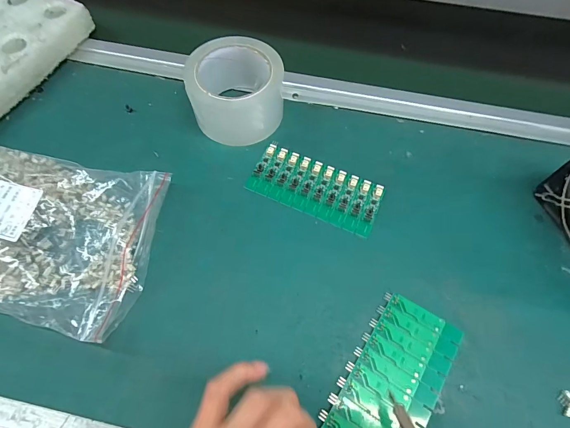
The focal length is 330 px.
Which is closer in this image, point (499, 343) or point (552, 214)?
point (499, 343)

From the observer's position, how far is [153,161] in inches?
14.40

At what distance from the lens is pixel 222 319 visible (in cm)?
28.9

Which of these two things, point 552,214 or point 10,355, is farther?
point 552,214

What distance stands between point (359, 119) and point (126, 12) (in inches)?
14.44

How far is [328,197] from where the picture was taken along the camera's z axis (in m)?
0.347

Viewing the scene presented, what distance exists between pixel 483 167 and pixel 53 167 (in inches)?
18.21

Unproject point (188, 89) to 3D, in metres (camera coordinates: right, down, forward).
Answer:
(-0.101, -0.130, 0.344)

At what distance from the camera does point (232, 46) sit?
0.361 m

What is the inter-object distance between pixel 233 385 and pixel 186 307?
0.328ft

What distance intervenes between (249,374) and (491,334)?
218 mm

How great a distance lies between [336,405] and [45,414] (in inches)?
8.75

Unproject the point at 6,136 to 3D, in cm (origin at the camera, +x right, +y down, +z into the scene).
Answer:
(-31.6, -8.8, 37.5)

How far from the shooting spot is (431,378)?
0.856 feet

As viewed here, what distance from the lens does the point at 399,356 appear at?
0.271 meters

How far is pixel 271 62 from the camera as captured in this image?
1.164ft

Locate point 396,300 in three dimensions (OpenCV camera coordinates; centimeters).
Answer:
(9.9, 7.7, 29.3)

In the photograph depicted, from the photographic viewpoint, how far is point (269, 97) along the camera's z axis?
1.173 ft

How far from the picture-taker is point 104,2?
46.3 centimetres

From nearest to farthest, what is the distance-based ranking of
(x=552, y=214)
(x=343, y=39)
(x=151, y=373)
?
(x=151, y=373) < (x=552, y=214) < (x=343, y=39)

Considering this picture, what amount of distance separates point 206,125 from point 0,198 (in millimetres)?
202

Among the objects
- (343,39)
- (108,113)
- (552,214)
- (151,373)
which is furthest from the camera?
(343,39)
